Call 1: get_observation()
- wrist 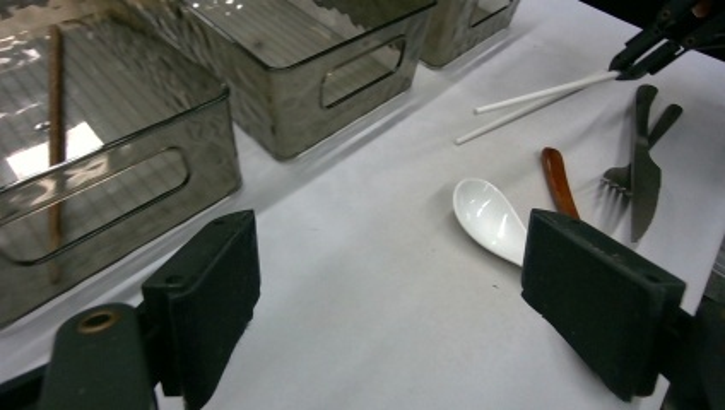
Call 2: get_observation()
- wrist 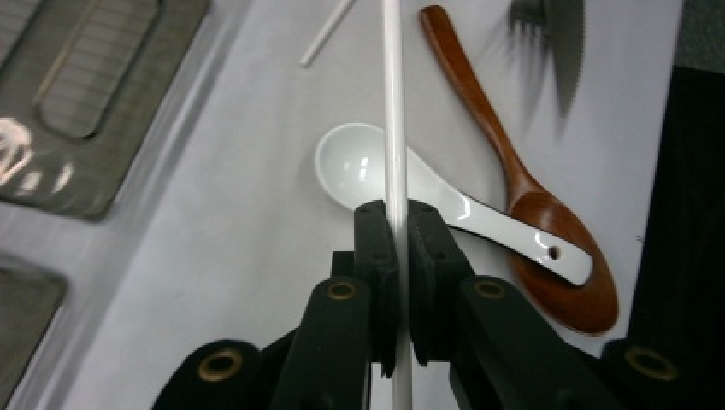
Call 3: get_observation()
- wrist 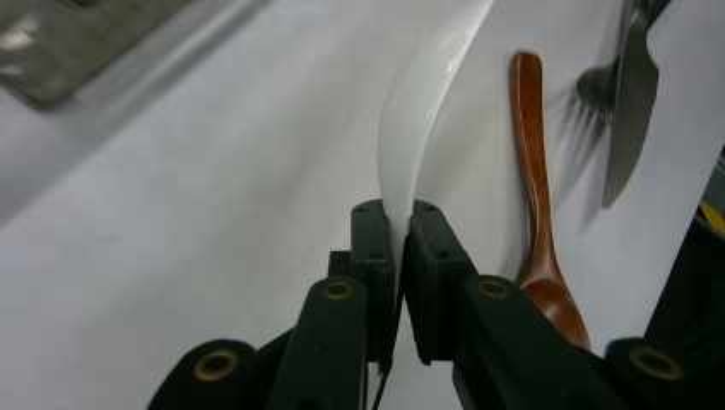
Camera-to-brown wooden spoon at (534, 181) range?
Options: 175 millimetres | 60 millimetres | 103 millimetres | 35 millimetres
175 millimetres
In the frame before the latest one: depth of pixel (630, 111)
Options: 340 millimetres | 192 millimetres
192 millimetres
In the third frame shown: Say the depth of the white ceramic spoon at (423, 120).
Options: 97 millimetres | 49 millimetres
97 millimetres
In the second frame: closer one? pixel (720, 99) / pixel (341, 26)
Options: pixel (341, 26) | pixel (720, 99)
pixel (341, 26)
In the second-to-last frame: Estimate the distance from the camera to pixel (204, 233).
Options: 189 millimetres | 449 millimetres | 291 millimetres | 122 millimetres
189 millimetres
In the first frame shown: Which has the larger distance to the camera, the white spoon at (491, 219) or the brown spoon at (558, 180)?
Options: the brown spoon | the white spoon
the brown spoon
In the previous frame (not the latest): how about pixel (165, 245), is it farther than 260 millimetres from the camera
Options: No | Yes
No
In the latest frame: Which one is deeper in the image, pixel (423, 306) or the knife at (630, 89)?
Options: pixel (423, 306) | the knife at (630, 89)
the knife at (630, 89)
